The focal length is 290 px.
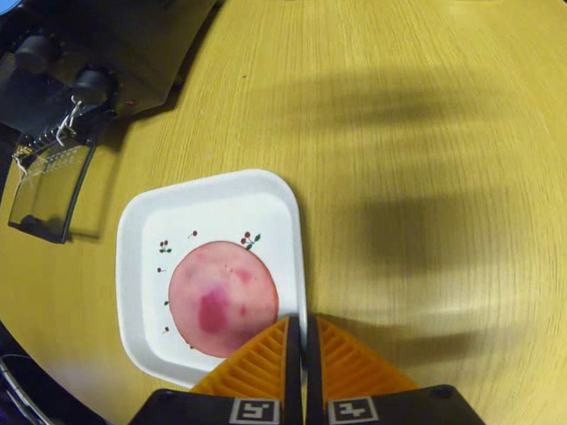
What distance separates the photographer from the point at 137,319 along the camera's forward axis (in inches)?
7.95

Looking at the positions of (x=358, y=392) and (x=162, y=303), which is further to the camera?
(x=162, y=303)

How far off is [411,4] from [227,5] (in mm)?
240

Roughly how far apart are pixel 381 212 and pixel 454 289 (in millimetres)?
65

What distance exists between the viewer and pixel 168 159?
9.40 inches

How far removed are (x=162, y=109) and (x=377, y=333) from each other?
29.1cm

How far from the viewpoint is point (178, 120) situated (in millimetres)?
249

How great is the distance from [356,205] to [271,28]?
0.226 metres

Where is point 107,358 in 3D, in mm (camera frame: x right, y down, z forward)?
(-184, 172, 224)

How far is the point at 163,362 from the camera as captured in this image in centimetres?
18.7

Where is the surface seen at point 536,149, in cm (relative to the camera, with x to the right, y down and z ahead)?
(15.5, -4.4, 12.6)

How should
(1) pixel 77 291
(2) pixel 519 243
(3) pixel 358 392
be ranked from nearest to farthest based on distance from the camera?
(3) pixel 358 392 < (2) pixel 519 243 < (1) pixel 77 291

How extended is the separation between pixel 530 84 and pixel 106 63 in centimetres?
32.2

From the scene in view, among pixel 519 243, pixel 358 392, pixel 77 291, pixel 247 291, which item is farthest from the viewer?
pixel 77 291

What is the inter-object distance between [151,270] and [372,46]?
26.8 cm

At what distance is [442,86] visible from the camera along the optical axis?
0.523 feet

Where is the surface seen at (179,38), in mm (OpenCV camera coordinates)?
(-109, -197, 231)

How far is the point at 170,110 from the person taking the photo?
0.258 m

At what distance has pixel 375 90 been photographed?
7.01 inches

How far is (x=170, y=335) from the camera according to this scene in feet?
0.628

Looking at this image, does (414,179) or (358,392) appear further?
(414,179)

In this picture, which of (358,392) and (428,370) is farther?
(428,370)

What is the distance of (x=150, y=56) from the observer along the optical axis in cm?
20.1
